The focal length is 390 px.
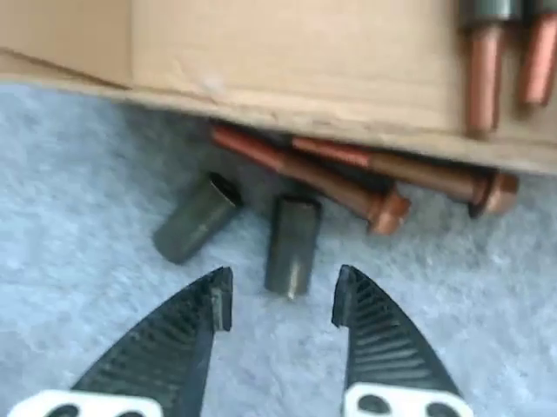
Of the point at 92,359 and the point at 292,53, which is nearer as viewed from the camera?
the point at 292,53

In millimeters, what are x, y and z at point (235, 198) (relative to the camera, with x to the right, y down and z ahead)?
(-20, -4, 157)

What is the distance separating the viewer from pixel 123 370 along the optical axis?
0.082m

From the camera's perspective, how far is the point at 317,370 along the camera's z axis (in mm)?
158

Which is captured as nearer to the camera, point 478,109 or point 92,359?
point 478,109

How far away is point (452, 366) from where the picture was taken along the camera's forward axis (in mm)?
146

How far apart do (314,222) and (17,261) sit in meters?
0.141

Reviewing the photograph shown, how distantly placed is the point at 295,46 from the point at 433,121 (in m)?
0.055

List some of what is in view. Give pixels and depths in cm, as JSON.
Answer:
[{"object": "loose sleeve", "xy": [291, 245], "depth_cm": 15.3}, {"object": "cardboard box", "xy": [261, 61], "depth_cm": 14.4}]

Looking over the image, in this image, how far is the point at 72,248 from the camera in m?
0.176

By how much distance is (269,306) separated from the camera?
0.159m

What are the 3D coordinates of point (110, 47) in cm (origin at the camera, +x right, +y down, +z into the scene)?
(-6.2, -5.7, 14.0)

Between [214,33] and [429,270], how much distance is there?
4.64 inches

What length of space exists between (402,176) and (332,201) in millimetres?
27

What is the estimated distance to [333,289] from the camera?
0.500 feet

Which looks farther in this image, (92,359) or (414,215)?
(92,359)

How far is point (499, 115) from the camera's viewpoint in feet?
0.392

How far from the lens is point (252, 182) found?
15.4cm
